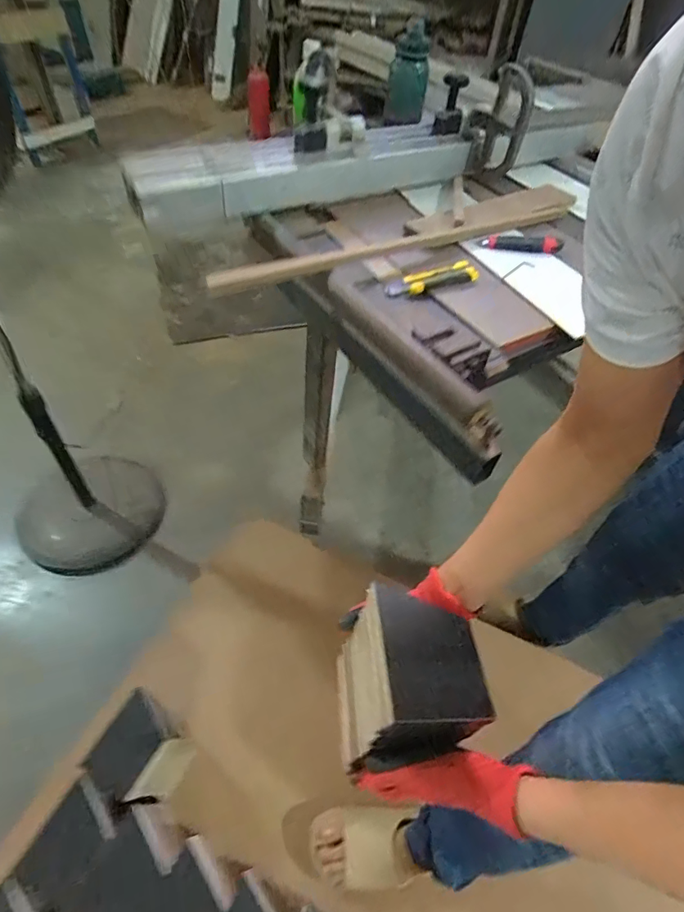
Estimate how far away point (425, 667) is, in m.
0.439
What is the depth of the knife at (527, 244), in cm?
81.4
